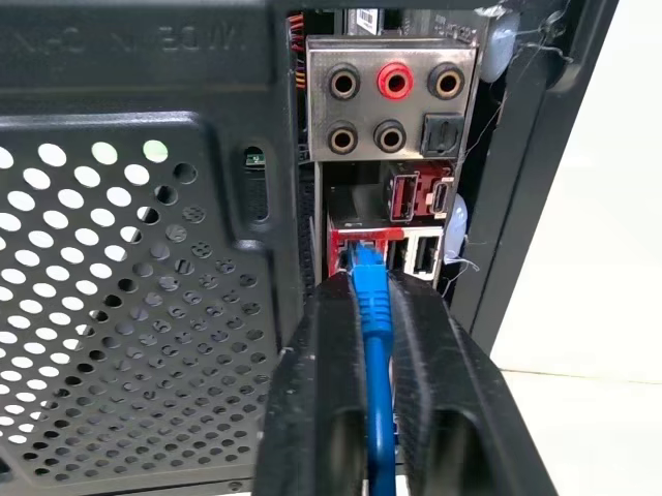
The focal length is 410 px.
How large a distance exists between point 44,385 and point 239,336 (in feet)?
0.238

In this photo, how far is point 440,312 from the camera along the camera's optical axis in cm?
7.4

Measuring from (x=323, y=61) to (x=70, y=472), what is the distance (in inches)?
7.45

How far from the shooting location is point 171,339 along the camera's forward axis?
5.40 inches

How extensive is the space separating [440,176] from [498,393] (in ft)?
0.230

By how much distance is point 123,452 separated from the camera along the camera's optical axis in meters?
0.167

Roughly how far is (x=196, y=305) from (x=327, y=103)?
0.074m

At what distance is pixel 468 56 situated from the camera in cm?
9.8

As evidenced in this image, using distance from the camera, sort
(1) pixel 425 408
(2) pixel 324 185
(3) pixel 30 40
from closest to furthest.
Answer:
1. (1) pixel 425 408
2. (3) pixel 30 40
3. (2) pixel 324 185

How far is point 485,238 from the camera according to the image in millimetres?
130

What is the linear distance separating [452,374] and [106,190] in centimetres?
9.5

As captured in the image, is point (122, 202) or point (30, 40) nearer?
point (30, 40)

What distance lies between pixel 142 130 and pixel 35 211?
0.039 metres

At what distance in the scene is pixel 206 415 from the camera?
162mm

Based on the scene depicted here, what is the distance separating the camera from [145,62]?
0.089 m

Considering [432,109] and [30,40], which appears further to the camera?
[432,109]

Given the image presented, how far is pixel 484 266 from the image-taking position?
0.448ft

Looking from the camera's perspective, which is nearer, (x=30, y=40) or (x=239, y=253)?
(x=30, y=40)

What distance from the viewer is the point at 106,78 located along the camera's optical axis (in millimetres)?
90

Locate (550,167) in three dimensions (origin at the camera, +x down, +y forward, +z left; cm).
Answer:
(-2.4, 11.9, -6.6)

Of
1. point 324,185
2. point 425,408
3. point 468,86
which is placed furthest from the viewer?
point 324,185

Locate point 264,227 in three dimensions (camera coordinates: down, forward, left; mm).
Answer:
(-6, 119, 18)

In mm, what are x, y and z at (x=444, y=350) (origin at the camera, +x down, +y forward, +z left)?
(17, 67, -19)
